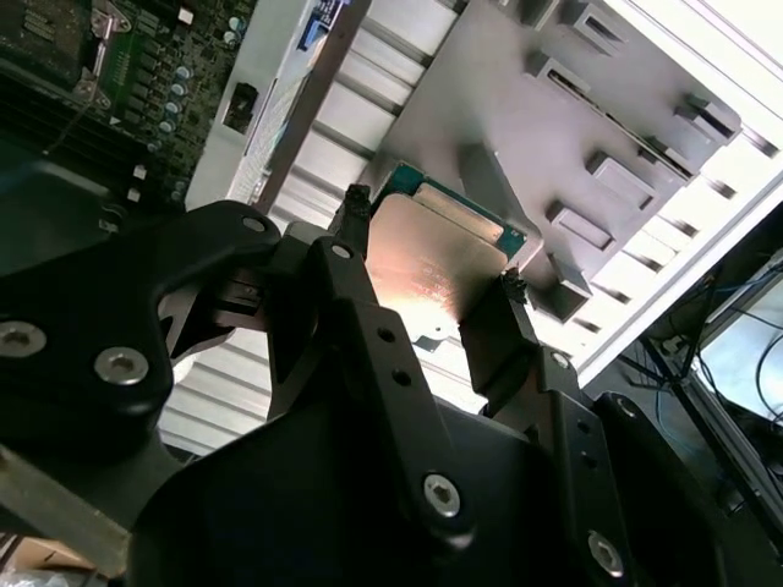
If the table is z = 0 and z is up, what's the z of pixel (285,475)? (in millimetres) approximately 329mm
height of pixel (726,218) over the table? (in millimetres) approximately 0mm
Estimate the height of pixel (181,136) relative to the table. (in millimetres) approximately 16mm
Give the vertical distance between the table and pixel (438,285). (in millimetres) approximately 240mm
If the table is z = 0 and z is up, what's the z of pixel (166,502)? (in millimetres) approximately 336mm
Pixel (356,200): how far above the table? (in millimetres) approximately 237mm
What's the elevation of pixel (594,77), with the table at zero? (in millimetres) approximately 0mm
